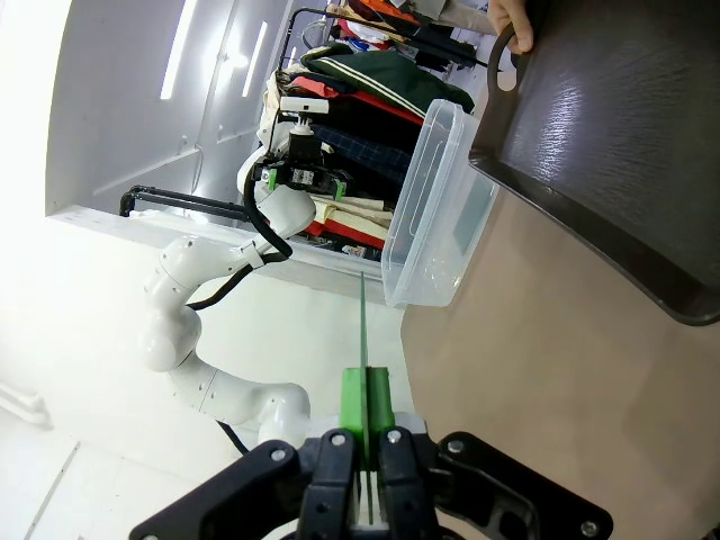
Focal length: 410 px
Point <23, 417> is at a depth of 223.4cm.
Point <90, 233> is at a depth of 176.0cm.
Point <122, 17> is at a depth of 175.9cm.
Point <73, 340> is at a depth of 203.4cm.
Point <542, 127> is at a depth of 37.9cm.
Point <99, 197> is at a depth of 228.4cm.
